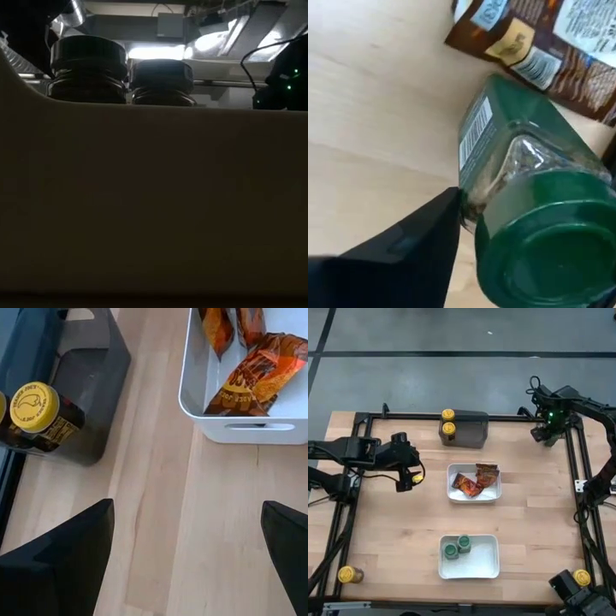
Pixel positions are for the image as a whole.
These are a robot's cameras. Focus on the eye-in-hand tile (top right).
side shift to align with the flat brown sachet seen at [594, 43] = 4.2 cm right
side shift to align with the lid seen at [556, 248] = 0.3 cm right
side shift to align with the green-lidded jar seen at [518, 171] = 0.5 cm left
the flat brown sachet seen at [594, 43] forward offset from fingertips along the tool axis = 7.0 cm
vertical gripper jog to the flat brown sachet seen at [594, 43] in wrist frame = 6.0 cm up
